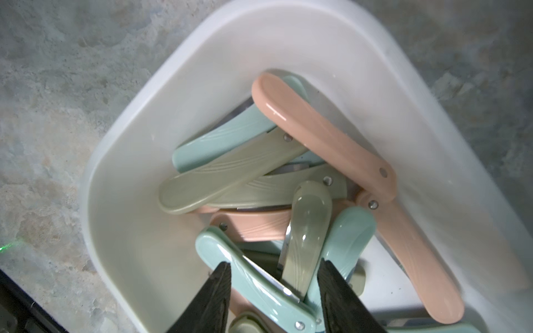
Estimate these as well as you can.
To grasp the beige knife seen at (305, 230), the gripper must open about 2.3 centimetres.
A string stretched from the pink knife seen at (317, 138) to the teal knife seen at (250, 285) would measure 9.5 centimetres.
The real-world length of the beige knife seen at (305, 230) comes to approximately 6.9 centimetres.
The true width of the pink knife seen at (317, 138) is 1.9 centimetres.
